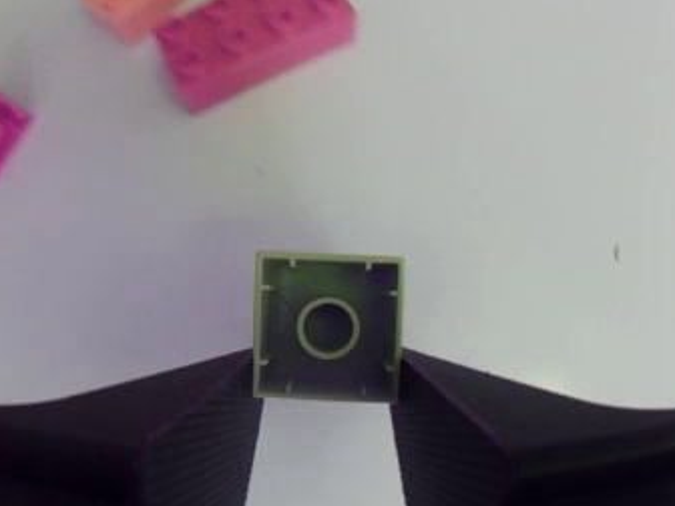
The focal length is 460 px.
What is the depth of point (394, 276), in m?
0.100
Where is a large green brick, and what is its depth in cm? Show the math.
Location: (330, 298)
Edges: (255, 323), (400, 330)
Size in the image = √((400 - 255)² + (330 - 323)²) = 145 px
Physical size ≈ 3.2 cm
Distance = focal length × physical size / size in the image = 460 × 3.2 / 145 = 10.2 cm
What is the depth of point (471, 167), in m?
0.148
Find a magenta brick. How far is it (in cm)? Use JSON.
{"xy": [280, 21], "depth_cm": 13.4}
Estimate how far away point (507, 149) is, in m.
0.150
